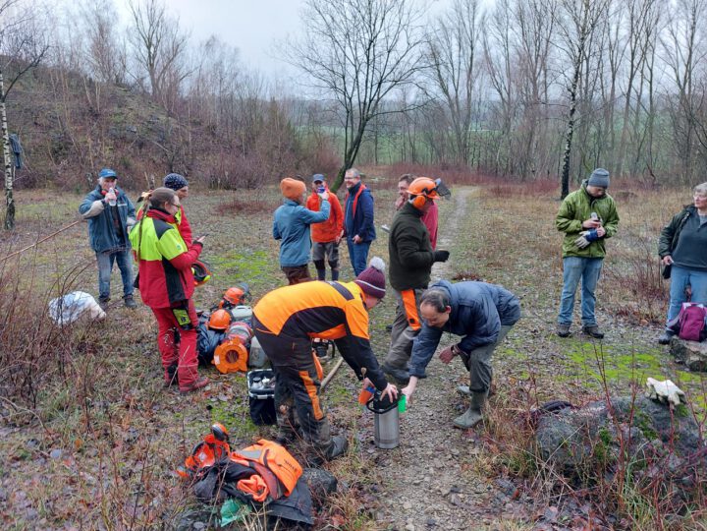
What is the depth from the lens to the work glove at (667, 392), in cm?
353.9
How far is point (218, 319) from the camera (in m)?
5.473
